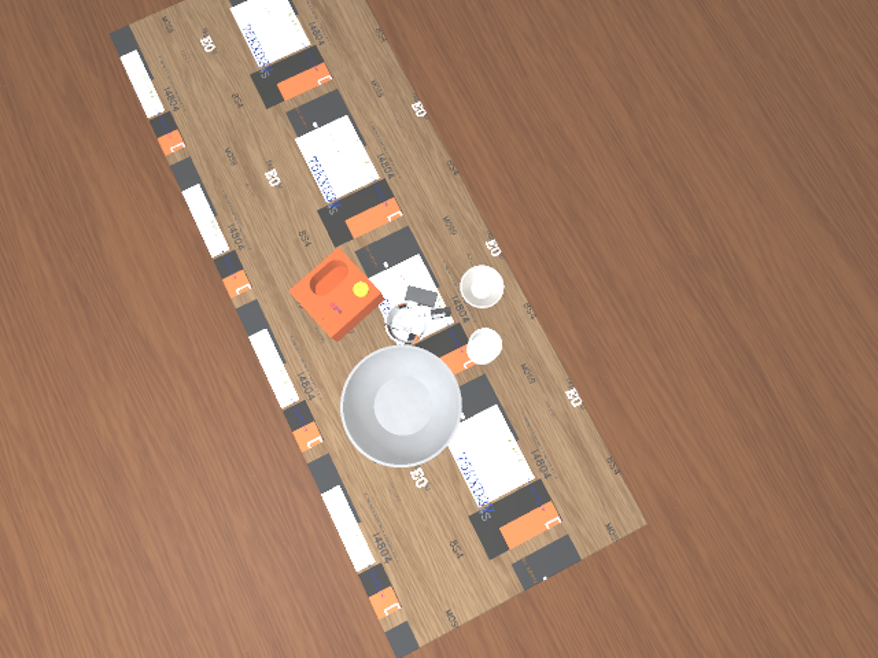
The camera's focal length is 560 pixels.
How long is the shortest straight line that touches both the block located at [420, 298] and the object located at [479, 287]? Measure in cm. 4.5
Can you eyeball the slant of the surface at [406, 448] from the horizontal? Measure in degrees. 45
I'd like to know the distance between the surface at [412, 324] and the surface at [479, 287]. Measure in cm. 15.4
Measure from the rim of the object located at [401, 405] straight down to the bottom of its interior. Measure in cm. 6.5
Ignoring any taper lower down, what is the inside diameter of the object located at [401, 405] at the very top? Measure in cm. 21.2
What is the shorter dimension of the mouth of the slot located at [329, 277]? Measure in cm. 4.5
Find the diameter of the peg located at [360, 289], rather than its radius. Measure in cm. 2.8
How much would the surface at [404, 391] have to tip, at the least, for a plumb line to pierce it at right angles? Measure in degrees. 0
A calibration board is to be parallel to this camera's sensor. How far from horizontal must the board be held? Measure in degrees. 8
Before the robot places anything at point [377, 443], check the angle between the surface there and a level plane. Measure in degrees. 47
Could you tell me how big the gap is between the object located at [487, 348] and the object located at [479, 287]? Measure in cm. 4.8
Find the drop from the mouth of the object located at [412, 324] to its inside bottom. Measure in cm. 3.2
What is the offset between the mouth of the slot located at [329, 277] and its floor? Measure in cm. 4.9
